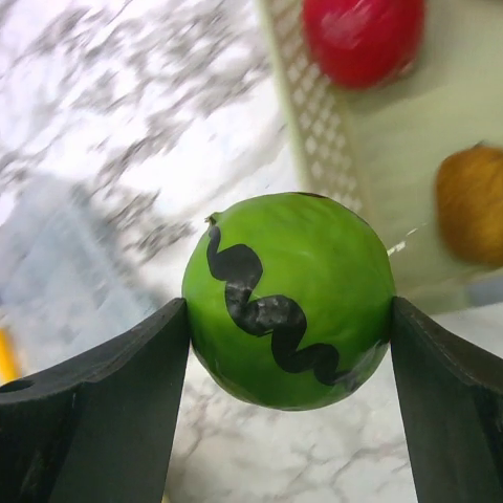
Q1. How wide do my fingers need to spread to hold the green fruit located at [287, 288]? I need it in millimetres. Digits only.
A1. 67

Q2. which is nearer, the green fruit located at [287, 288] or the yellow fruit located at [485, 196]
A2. green fruit

